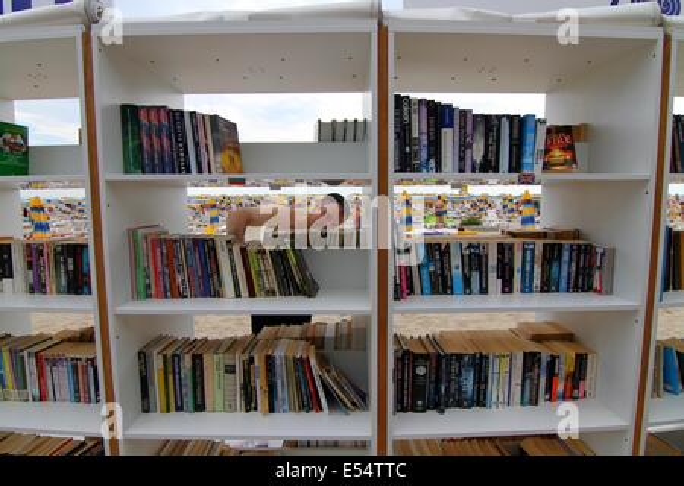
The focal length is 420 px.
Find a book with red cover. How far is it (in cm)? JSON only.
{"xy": [560, 149], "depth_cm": 140.8}
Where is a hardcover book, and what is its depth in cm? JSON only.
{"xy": [225, 146], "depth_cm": 140.6}
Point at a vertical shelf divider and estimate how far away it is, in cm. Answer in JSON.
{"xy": [382, 243], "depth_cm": 124.9}
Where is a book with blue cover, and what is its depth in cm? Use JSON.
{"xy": [423, 135], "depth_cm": 132.5}
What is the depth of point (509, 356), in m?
1.447
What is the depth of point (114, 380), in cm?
130.0
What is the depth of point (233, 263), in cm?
140.3
